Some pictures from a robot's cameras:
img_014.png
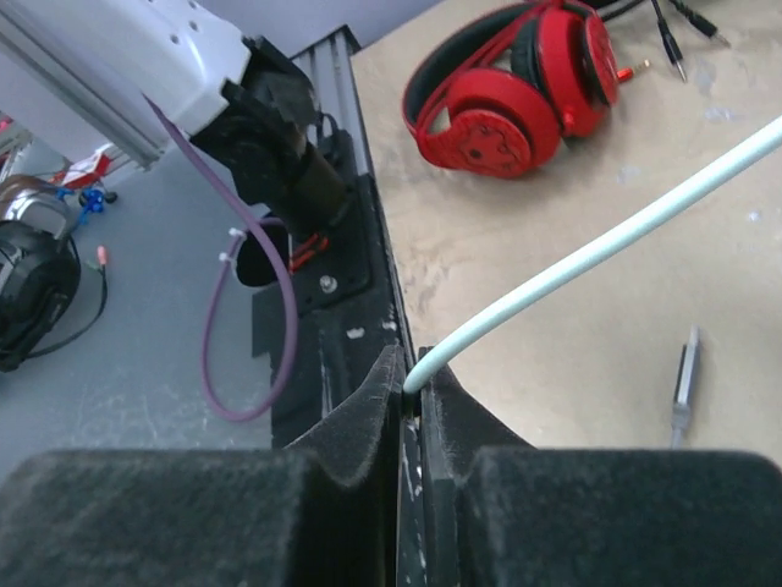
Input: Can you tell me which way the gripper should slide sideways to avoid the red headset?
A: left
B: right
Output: A
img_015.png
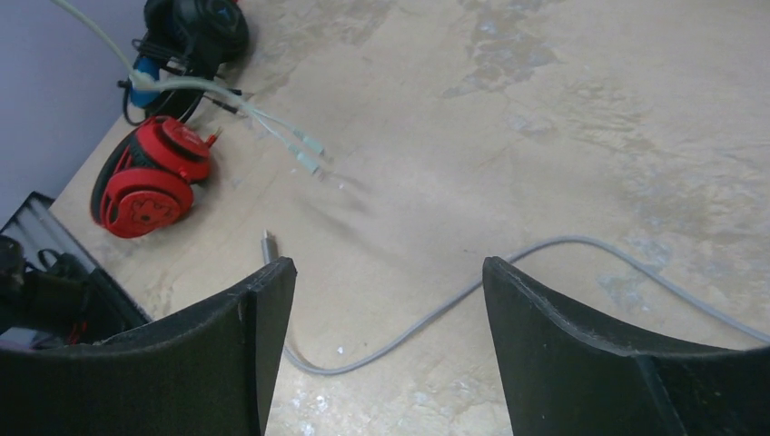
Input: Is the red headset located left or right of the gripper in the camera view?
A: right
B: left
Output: B
